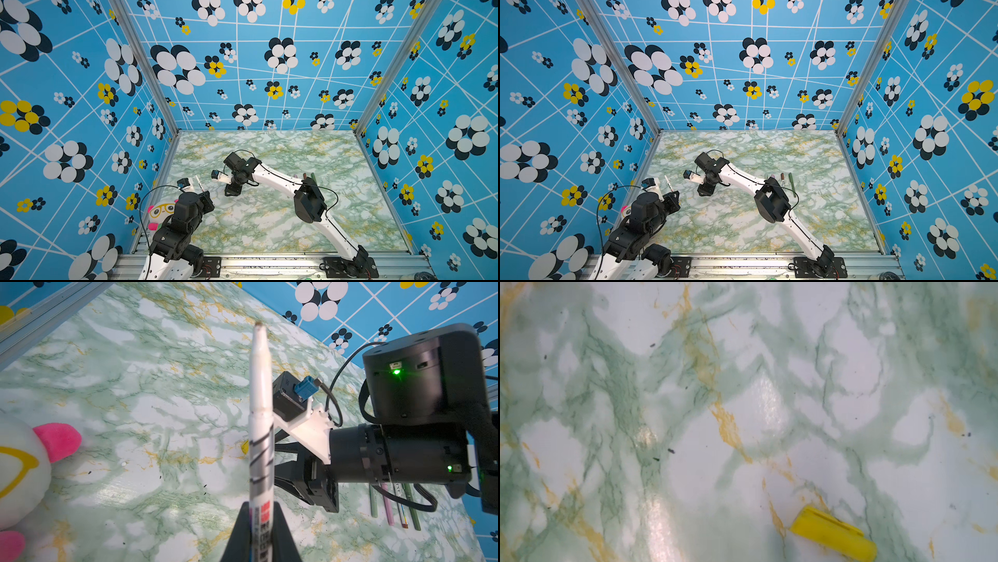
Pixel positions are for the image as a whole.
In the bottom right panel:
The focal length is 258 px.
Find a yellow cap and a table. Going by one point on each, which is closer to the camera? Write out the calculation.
Yellow cap: at (834, 535), depth: about 12.8 cm
Table: at (607, 389), depth: about 15.6 cm
Comparison: 12.8 < 15.6
Closer to the camera: yellow cap
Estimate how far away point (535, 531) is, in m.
0.154
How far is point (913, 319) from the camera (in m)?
0.141
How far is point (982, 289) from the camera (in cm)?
13.8
